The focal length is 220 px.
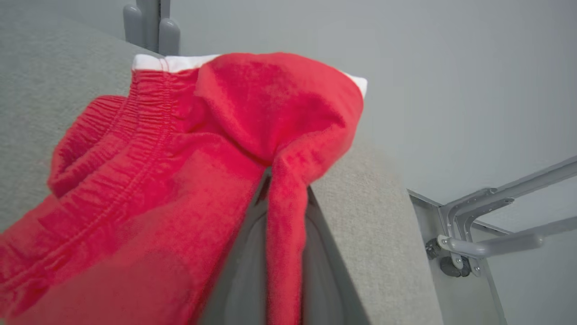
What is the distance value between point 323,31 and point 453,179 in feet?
2.210

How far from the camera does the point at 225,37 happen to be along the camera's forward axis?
0.432m

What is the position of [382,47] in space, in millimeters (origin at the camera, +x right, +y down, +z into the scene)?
(186, -219, 421)

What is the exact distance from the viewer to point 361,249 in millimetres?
189

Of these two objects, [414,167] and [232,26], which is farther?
[414,167]

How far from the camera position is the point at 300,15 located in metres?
0.390

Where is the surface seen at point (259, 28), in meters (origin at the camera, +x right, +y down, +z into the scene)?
(-0.052, -0.249, 0.414)

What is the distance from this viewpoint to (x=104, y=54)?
183 millimetres

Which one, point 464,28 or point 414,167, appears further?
point 414,167

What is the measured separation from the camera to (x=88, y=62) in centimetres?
17.0

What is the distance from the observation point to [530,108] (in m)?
0.485

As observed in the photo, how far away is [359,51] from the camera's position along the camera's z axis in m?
0.433

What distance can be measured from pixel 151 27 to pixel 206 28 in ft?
0.354

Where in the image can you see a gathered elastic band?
(135, 149)

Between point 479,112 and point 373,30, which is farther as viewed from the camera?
point 479,112

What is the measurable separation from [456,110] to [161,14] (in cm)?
67.2

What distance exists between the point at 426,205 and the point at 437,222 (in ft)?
0.209

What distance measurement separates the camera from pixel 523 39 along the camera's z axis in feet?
1.238
